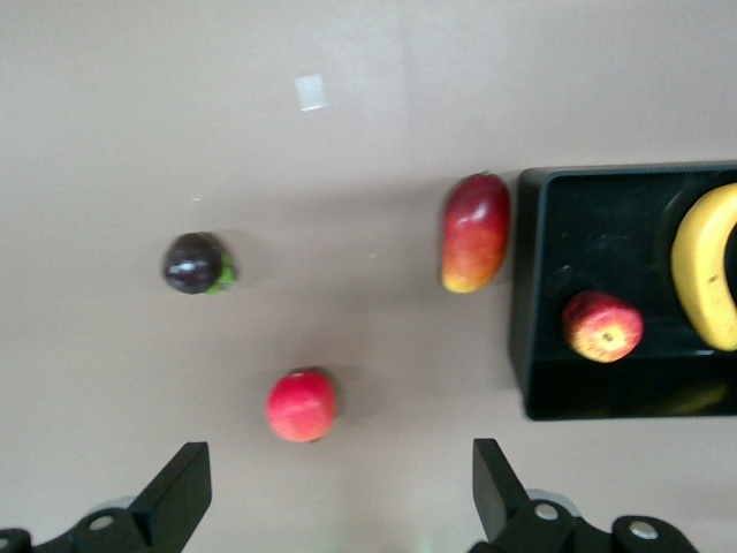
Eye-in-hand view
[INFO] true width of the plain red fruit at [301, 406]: 7.6 centimetres
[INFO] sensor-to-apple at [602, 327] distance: 43.3 centimetres
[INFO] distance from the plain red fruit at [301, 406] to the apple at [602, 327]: 31.8 centimetres
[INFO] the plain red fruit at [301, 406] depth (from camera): 48.0 centimetres
